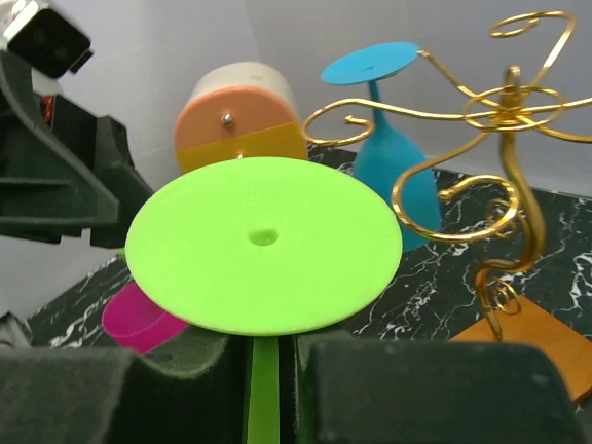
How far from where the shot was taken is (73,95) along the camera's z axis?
2.352 ft

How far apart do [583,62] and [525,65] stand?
0.07 meters

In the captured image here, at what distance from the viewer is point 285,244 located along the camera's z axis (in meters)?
0.10

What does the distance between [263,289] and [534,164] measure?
722 mm

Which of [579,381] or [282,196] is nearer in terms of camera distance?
[282,196]

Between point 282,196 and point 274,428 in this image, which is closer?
point 274,428

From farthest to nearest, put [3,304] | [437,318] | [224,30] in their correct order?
[224,30], [3,304], [437,318]

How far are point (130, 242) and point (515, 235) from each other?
0.61 meters

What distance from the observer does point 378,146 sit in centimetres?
34.3

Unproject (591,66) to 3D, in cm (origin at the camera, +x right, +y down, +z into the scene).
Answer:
(40.6, -21.3, 55.9)

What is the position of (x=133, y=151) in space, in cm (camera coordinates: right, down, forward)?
(-33.2, -14.3, 82.3)

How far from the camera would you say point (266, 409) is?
0.09 meters

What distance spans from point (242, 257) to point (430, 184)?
292 millimetres

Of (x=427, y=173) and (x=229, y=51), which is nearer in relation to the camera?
(x=427, y=173)

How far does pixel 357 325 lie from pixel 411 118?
17.85 inches

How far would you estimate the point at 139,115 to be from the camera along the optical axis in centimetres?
81.2

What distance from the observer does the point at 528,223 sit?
0.893ft

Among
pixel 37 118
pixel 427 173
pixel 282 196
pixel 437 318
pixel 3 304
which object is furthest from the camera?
pixel 3 304

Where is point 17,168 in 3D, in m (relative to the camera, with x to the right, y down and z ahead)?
(-0.153, -0.030, 0.220)

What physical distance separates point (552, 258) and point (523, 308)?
12.0cm

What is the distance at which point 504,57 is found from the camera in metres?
0.63

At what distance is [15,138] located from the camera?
223 mm

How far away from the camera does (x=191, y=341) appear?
0.08 metres
